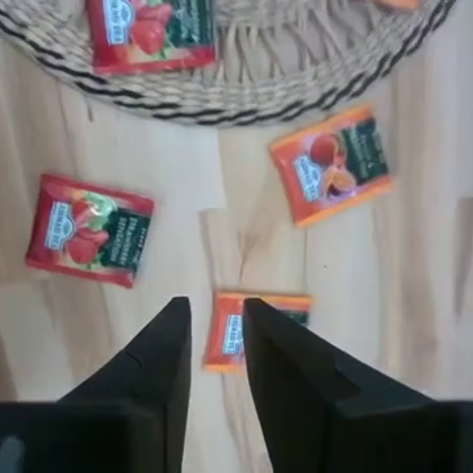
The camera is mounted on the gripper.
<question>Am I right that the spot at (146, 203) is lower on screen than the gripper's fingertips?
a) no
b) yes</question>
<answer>a) no</answer>
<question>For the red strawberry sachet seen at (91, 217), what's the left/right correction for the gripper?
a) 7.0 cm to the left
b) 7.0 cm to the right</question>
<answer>a) 7.0 cm to the left</answer>
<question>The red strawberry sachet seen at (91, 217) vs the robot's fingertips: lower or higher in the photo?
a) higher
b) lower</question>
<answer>a) higher</answer>
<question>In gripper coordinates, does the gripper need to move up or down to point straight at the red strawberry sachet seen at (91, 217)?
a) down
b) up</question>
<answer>a) down</answer>
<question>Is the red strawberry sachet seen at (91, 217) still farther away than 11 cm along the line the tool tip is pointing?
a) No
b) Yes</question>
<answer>b) Yes</answer>
